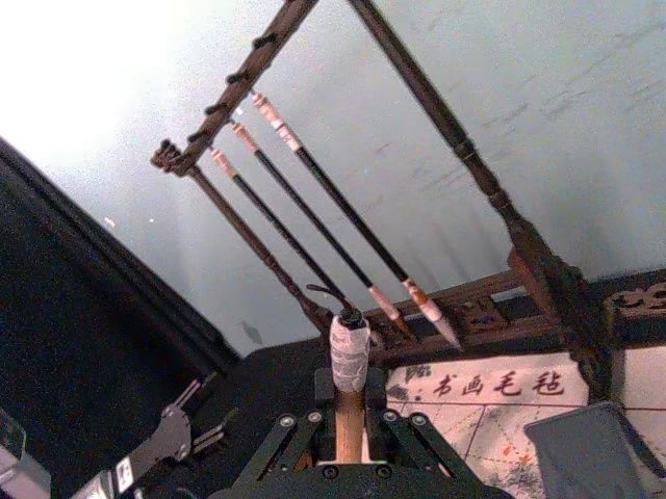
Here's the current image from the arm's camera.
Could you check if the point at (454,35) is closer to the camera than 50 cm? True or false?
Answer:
True.
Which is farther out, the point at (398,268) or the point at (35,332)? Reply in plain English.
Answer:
It's the point at (35,332).
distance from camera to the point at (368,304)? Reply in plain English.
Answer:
Somewhere near 59.6 cm.
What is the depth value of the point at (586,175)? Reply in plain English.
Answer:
33.3 cm from the camera.
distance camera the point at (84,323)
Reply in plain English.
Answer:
The depth is 91.7 cm.
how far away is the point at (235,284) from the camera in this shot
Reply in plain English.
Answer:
Depth: 80.7 cm.
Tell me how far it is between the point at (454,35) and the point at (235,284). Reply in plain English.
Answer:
Close to 61.2 cm.
